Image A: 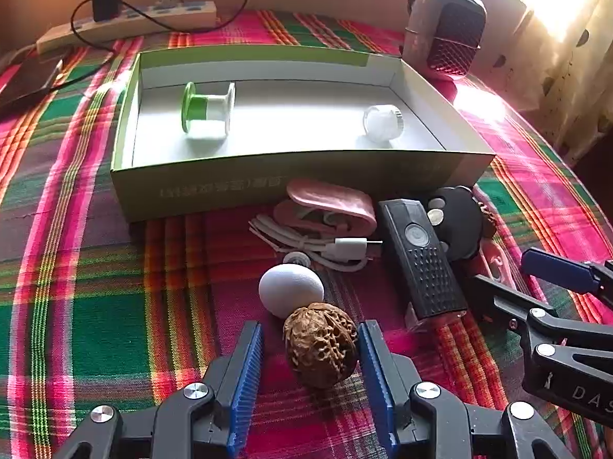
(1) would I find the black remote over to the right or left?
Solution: right
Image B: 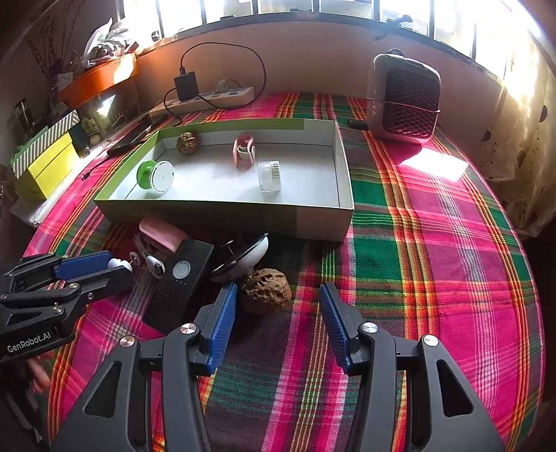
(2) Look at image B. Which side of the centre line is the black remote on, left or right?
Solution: left
